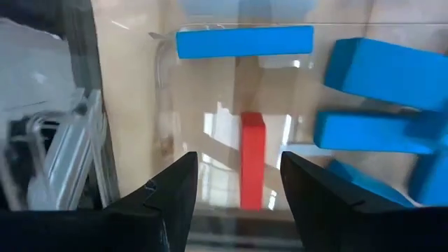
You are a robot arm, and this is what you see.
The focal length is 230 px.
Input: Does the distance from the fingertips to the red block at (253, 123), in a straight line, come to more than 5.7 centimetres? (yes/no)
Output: No
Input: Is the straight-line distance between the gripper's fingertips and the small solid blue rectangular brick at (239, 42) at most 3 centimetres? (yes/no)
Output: No
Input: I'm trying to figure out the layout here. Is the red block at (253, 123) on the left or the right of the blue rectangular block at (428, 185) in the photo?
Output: Left
